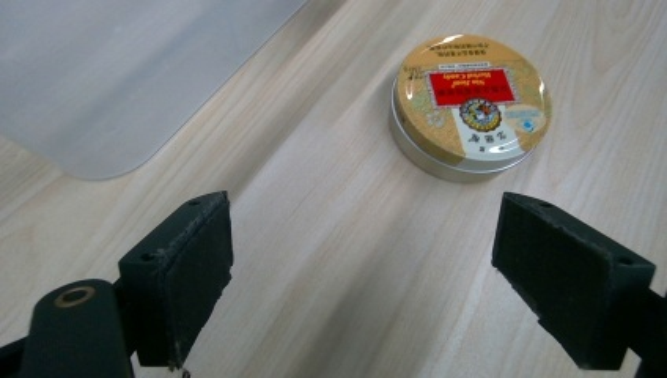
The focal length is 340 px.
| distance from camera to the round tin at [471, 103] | 14.9 centimetres |
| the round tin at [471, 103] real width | 6.9 centimetres |
